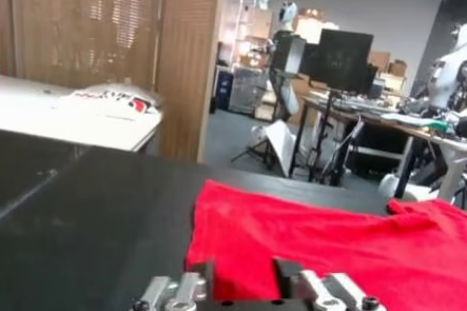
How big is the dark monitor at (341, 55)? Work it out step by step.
True span: about 33.3 cm
Edges: (337, 89), (345, 32)
Apparent span = sqrt((345 - 337)^2 + (89 - 32)^2) = 58 px
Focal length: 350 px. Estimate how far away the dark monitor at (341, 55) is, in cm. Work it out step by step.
Depth = focal length * true span / apparent span = 350 * 33.3 / 58 = 200.9 cm
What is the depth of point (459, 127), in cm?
273.2
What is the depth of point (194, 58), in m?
1.034
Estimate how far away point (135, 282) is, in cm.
28.9
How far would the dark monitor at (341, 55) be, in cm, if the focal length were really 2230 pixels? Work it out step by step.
Depth = focal length * true span / apparent span = 2230 * 33.3 / 58 = 1280.3 cm
